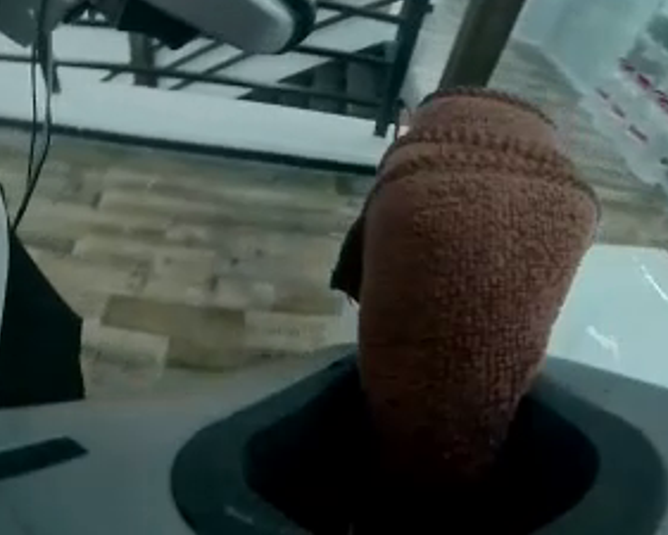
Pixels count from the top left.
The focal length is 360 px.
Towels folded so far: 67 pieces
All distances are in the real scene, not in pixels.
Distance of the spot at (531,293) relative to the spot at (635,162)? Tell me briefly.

2.70 meters

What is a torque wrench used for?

It tightens bolts or nuts to a specific, measured amount of turning force.

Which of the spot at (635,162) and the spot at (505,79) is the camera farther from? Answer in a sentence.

The more distant is the spot at (505,79).

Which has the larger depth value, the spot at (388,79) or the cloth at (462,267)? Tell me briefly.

The spot at (388,79), I'd say.

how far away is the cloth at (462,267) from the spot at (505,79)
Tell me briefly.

Looks like 2.89 meters.

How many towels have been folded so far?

67 pieces have been folded so far.

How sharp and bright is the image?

It is rather dim and a bit blurry, with a cool tint.

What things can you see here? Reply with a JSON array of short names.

["rolled brown cloth", "dark gripper part", "wood-look floor", "black metal frame", "cables", "white surface", "clear plastic with red marks"]

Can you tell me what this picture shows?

A rolled or folded brown textured cloth stands up from a dark opening in the foreground, with a wood-look floor and a black metal frame behind it.

